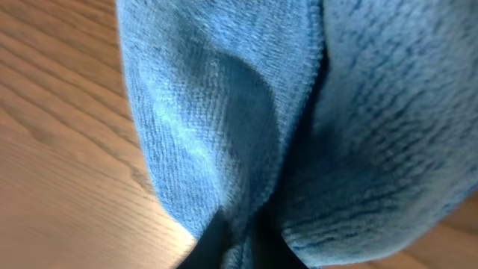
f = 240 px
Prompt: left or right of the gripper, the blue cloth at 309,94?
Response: right

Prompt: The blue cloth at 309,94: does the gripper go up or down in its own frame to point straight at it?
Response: up

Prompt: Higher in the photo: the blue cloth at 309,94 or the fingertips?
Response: the blue cloth at 309,94

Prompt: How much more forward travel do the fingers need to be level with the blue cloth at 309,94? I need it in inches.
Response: 1.1 in

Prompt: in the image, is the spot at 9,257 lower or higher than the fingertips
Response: lower

